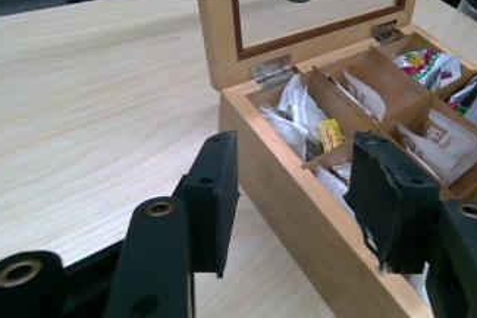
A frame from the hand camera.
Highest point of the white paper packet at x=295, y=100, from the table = 7.5 centimeters.
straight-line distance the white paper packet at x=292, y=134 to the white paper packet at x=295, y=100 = 3.1 centimeters.
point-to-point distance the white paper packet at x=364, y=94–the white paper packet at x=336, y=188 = 10.5 centimeters.
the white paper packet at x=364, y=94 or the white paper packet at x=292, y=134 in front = The white paper packet at x=292, y=134.
